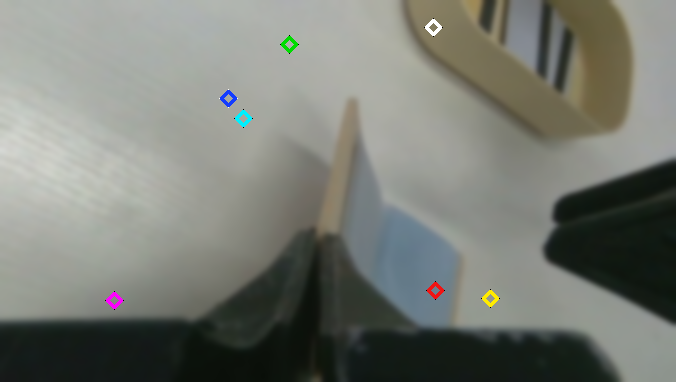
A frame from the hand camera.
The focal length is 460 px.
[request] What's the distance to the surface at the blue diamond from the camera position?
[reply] Close to 0.209m.
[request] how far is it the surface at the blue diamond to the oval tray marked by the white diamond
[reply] Best guess: 0.126m.
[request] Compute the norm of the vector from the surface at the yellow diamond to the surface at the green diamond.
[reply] About 0.198m, straight-line.
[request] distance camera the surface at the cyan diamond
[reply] 0.212m.
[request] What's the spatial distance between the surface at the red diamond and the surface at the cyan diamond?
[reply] It comes to 0.142m.
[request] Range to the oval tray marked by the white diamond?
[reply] Roughly 0.260m from the viewpoint.
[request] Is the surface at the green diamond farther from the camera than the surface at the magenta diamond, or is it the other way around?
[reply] The surface at the green diamond is the more distant one.
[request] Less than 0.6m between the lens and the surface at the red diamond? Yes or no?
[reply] yes
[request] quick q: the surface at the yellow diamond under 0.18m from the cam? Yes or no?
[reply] no
